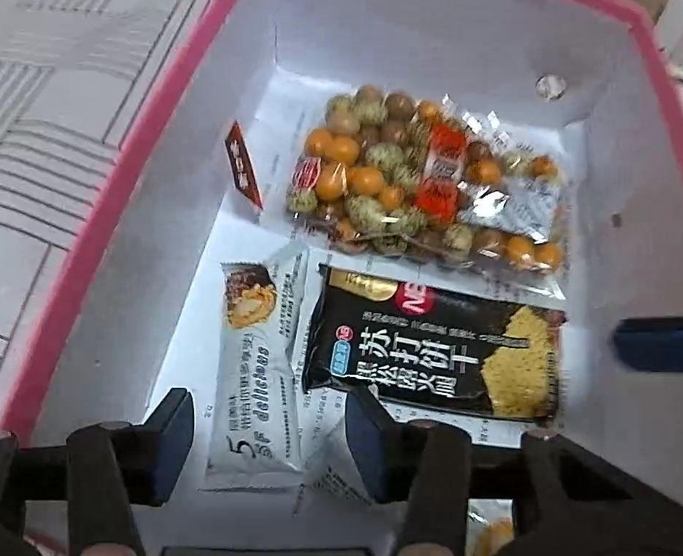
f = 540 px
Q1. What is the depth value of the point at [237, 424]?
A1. 21.3 cm

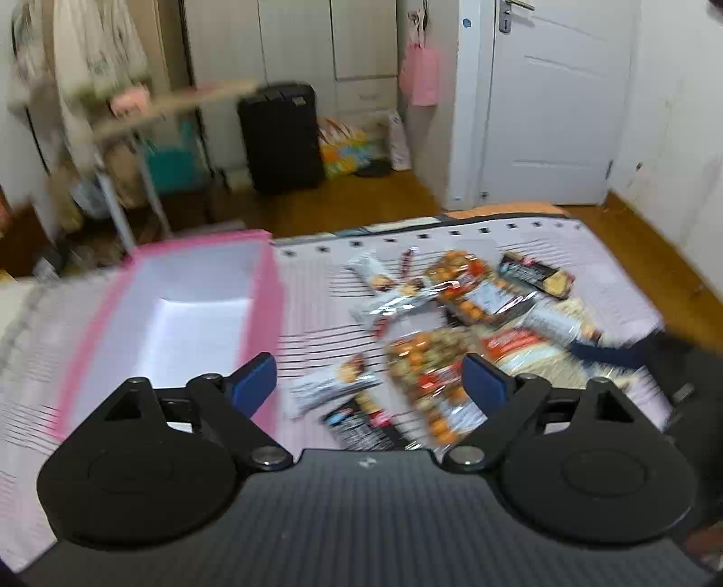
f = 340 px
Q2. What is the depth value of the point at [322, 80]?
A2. 146.8 cm

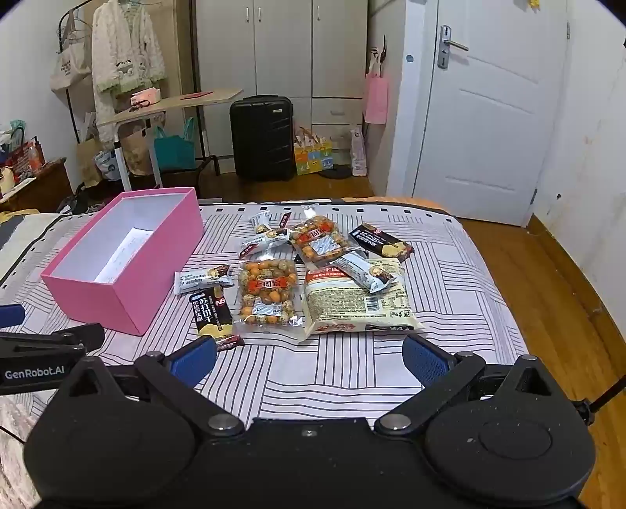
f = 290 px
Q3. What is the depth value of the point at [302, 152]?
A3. 172.9 cm

